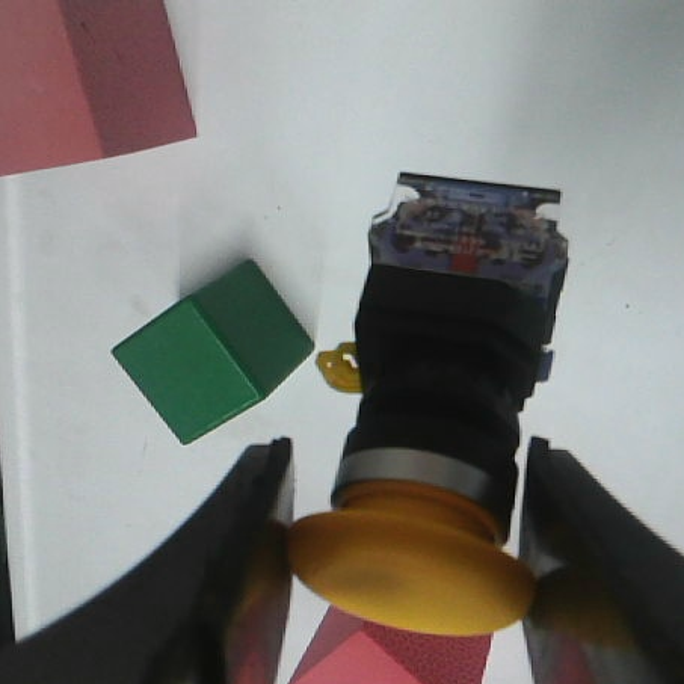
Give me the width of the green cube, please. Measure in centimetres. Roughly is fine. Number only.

4

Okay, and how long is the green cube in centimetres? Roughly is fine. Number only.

6

